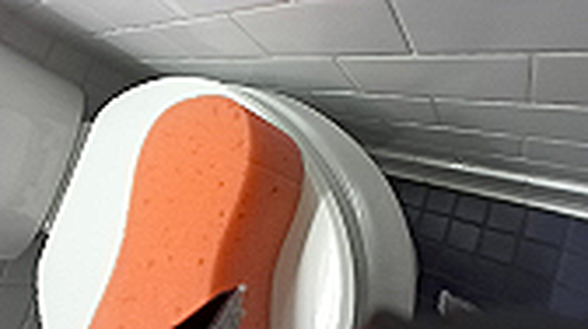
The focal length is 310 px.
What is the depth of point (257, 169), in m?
0.183
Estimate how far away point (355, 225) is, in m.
0.216
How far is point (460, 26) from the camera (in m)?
0.207
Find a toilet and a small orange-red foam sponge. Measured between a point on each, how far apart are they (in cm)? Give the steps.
Toilet: pixel (344, 267), depth ≈ 19.2 cm
Small orange-red foam sponge: pixel (215, 197), depth ≈ 18.4 cm
Offset across the image ≈ 9.1 cm
Depth offset = 19.2 - 18.4 = 0.8 cm
Distance = √(offset across the image² + depth offset²) = √(9.1² + 0.8²) = 9.1 cm
